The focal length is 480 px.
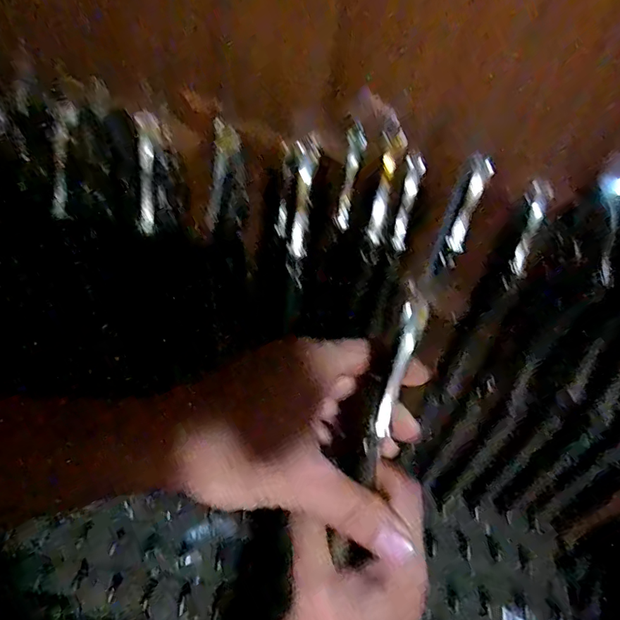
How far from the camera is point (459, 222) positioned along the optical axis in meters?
0.332

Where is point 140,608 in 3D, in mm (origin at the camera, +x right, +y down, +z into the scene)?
(-209, 368, 593)

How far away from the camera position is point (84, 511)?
0.631 metres

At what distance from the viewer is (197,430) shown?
0.222 metres

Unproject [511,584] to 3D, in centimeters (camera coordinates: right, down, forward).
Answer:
(26.6, 36.3, 63.5)

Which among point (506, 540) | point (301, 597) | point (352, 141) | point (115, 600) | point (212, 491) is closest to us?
point (212, 491)

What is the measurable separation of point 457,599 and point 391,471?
0.467m

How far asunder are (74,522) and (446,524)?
498 millimetres

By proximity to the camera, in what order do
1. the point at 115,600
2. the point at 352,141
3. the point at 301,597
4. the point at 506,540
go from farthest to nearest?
the point at 506,540 > the point at 115,600 > the point at 352,141 > the point at 301,597

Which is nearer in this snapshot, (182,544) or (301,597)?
(301,597)

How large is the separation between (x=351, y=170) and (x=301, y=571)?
244mm

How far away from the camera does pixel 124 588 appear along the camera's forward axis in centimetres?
60.4

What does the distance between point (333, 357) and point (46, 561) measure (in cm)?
56.8

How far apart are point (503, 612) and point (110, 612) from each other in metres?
0.495

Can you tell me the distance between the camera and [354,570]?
25.9 centimetres

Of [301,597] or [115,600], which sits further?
[115,600]

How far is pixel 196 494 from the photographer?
0.680 ft

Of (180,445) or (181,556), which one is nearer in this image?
(180,445)

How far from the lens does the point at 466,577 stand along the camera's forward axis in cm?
64.4

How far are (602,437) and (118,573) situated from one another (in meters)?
0.611

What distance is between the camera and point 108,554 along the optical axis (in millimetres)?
621

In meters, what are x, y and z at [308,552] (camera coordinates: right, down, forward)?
(-0.001, 0.131, 0.259)

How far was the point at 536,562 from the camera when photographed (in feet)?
2.103
